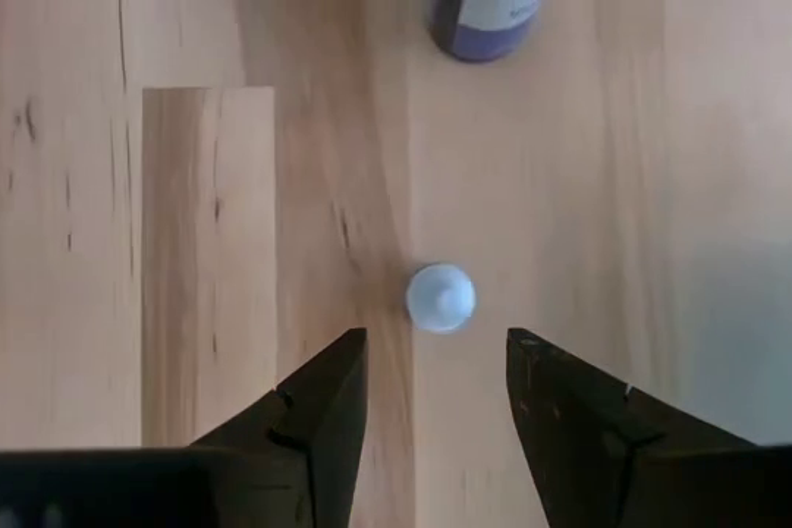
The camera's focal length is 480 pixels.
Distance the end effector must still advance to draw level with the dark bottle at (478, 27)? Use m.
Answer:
0.060 m from the fingertips.
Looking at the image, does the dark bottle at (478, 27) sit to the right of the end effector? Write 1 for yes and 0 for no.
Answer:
1
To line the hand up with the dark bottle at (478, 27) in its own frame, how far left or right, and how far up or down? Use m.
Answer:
The gripper should go 0.014 m right and 0.073 m up.
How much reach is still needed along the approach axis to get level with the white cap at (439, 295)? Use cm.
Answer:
2.4 cm ahead.
